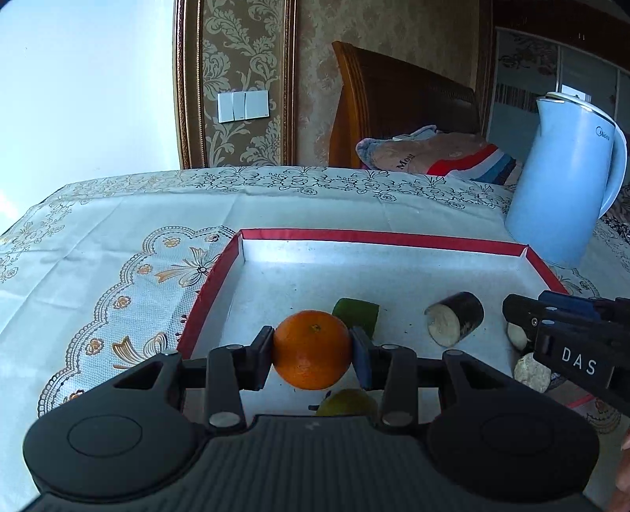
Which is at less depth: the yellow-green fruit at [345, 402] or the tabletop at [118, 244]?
Of the two, the yellow-green fruit at [345, 402] and the tabletop at [118, 244], the one nearest the camera is the yellow-green fruit.

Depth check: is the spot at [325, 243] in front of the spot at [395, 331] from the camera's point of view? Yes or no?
No.

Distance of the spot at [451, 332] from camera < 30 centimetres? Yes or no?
Yes.

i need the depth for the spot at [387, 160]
Along the camera's viewing axis, the spot at [387, 160] is 98.7 centimetres out.

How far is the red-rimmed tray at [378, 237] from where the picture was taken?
The estimated depth of the red-rimmed tray at [378, 237] from the camera is 27.3 centimetres.

